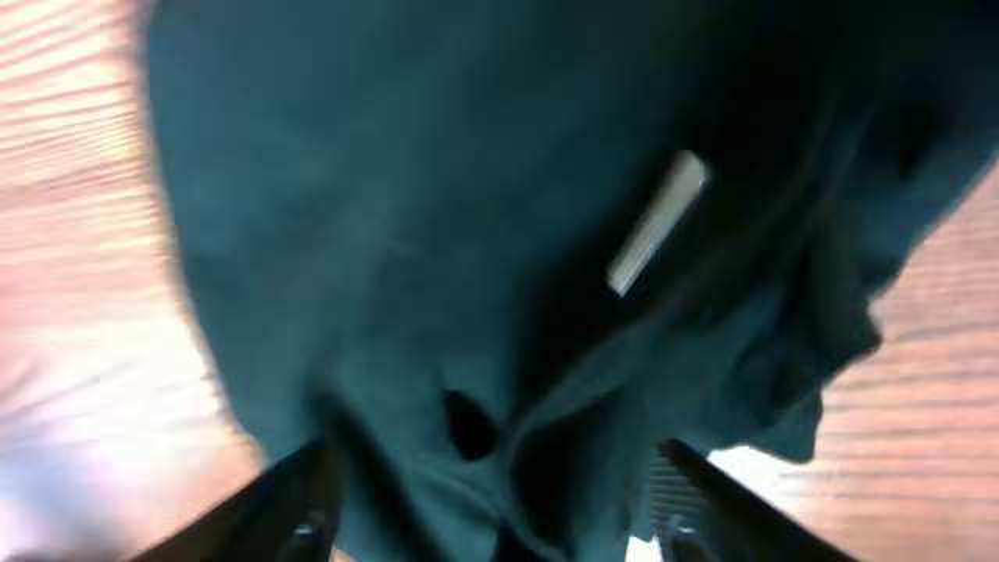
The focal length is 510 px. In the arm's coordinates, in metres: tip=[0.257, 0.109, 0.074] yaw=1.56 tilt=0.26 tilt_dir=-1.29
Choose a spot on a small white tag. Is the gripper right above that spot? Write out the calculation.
Small white tag: at (656, 224)
Where the gripper would land: (556, 273)
Error right in the image ≈ 0.028 m
Error up in the image ≈ 0.021 m
Image right, in the arm's axes = (cos(yaw), sin(yaw)) = (cos(1.56), sin(1.56)) = (0.011, 1.000)
Image up, in the arm's axes = (-sin(yaw), cos(yaw)) = (-1.000, 0.011)
Move = error right * image right + error up * image up = 0.028 * (0.011, 1.000) + 0.021 * (-1.000, 0.011) = (-0.021, 0.028) m
Goal = tip + move = (0.257, 0.109) + (-0.021, 0.028) = (0.236, 0.137) m
Length of the move = sqrt((-0.021)^2 + 0.028^2) = 0.035 m
Lined up (within 0.02 m)? 0.035 >= 0.02, so no
